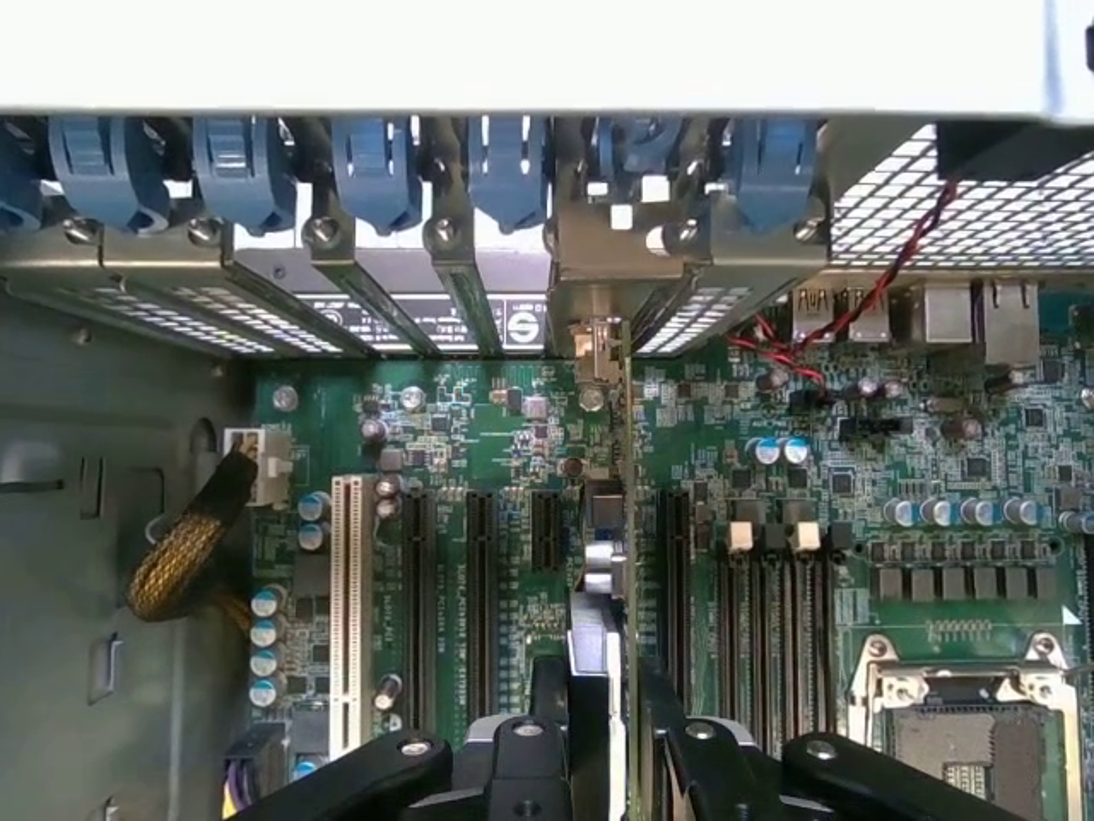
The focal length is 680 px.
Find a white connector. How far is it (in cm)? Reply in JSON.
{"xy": [267, 445], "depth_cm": 20.0}
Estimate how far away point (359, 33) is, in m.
0.071
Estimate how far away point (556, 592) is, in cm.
21.9
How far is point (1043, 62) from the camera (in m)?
0.073
